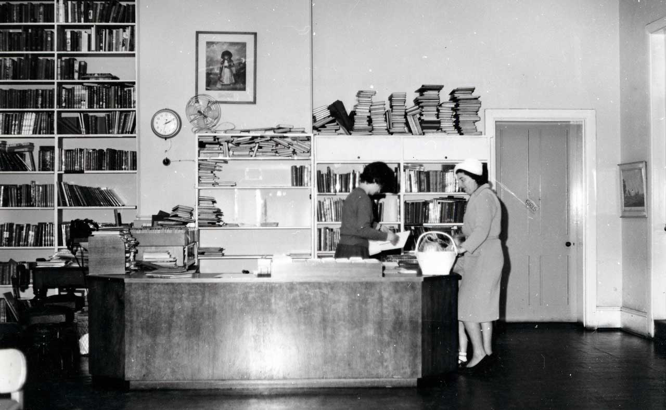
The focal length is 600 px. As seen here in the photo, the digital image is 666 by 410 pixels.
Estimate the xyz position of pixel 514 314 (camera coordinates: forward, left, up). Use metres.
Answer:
(7.07, -2.15, -1.30)

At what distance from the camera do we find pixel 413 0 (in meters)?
6.86

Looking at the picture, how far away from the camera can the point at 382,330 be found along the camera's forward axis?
4066 mm

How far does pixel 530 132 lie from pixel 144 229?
183 inches

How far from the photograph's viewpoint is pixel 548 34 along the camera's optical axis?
22.7 feet

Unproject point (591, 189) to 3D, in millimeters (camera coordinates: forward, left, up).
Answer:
(6844, -2973, 179)

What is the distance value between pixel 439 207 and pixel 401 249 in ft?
2.13

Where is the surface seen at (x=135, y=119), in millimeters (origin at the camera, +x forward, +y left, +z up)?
(6547, 2170, 938)

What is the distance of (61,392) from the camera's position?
13.3 ft

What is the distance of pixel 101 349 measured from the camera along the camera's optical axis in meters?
4.09

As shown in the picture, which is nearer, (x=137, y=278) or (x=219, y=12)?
(x=137, y=278)

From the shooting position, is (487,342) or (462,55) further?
(462,55)

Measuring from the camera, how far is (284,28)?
6621 mm

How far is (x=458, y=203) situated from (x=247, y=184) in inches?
91.9

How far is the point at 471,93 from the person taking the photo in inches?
255

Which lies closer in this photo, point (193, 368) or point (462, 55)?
point (193, 368)

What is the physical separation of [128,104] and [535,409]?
5110 millimetres

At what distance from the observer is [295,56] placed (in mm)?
6609

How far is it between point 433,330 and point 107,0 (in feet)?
16.8

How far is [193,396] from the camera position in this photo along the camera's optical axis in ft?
12.8

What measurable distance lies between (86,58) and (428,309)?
4982 mm
